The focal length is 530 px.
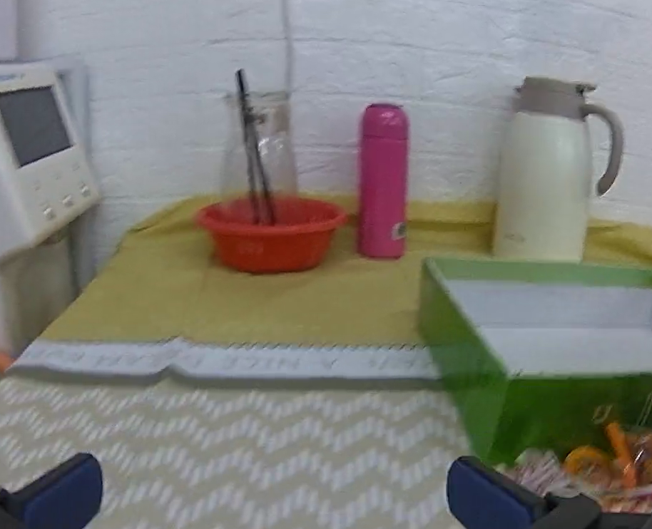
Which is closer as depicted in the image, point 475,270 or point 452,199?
point 475,270

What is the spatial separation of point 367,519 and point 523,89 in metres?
0.593

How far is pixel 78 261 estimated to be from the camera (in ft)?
2.534

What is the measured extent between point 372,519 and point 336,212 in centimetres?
47.3

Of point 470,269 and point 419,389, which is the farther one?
point 470,269

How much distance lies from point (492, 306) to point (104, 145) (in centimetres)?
57.5

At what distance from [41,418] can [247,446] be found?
15.2 cm

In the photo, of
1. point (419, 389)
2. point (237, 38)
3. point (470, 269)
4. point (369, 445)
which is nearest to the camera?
point (369, 445)

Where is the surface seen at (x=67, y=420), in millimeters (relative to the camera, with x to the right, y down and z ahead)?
(-179, 106, 326)

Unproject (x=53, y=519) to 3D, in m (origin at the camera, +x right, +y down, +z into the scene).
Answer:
(-0.060, 0.055, 0.096)

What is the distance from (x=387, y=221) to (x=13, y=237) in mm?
452

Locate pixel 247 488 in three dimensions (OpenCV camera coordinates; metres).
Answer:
(-0.044, 0.126, 0.279)

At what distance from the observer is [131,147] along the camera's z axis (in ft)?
2.373

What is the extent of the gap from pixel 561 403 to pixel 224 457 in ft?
0.674

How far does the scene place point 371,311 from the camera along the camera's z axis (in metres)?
0.523

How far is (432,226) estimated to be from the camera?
2.490 feet

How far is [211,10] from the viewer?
669 mm

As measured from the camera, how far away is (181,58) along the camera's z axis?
27.10 inches

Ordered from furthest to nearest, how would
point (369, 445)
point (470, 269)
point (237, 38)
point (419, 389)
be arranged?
1. point (237, 38)
2. point (470, 269)
3. point (419, 389)
4. point (369, 445)

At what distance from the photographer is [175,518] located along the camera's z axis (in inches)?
9.85

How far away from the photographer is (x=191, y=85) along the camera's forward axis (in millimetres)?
702

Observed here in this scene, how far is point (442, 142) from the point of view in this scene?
739mm

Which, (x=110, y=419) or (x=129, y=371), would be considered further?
(x=129, y=371)
